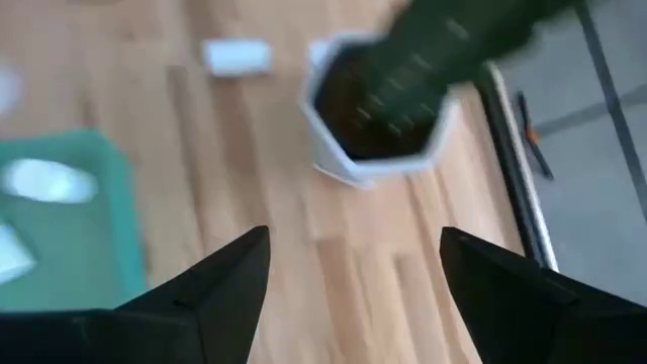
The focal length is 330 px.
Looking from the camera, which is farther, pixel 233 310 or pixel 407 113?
pixel 407 113

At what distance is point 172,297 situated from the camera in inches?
2.42

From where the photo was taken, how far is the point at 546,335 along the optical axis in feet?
0.205

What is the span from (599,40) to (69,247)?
7.008 ft

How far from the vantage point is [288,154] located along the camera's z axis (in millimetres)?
411

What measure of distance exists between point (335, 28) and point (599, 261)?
5.316 feet

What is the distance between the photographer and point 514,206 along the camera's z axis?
0.445 m

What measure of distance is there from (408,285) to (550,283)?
36.7cm

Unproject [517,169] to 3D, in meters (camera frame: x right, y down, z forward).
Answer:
(0.255, -0.018, 0.441)

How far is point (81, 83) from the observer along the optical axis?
1.259 ft

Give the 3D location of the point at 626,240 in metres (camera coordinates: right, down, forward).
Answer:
(1.328, 0.258, 1.447)

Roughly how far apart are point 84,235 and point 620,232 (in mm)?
1921

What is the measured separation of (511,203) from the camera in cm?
44.7

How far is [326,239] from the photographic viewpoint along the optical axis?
0.405m

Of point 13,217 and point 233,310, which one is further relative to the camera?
point 13,217

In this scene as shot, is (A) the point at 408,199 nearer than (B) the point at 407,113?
No

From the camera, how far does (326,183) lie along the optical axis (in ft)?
1.358
